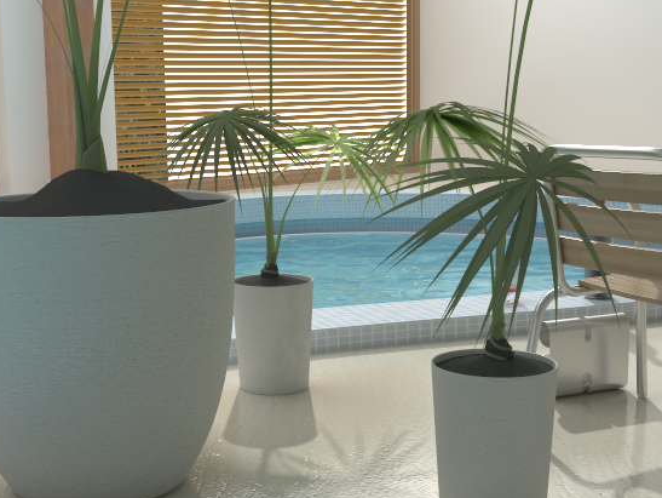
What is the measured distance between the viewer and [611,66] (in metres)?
10.6

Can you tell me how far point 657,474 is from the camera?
251 cm

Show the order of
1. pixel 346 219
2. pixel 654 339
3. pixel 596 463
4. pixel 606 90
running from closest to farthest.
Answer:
pixel 596 463 → pixel 654 339 → pixel 346 219 → pixel 606 90

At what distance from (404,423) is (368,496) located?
546mm

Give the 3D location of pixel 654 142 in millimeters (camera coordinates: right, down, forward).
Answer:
(2995, -992, 10416)

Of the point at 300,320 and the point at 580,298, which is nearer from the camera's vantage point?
the point at 300,320

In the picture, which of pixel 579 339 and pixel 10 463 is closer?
pixel 10 463

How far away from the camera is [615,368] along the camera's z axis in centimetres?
318

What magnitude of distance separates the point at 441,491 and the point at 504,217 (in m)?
0.70

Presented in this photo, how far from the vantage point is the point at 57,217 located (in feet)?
6.62

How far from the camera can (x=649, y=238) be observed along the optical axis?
2.56m

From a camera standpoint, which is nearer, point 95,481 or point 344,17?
point 95,481

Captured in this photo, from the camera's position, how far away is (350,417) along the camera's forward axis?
293 cm

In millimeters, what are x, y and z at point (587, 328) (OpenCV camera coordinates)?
(734, 231, 3189)

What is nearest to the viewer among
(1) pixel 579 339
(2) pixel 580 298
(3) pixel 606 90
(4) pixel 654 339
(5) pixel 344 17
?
(1) pixel 579 339

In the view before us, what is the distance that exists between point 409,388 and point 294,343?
0.38 m

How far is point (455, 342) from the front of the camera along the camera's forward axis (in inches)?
151

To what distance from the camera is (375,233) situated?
9.02m

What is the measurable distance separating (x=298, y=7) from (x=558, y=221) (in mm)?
8738

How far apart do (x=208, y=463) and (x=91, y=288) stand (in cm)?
69

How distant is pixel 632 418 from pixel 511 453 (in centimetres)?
94

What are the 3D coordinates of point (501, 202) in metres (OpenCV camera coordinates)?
(0.28, -0.08, 1.80)

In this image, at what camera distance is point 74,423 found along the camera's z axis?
2109 mm
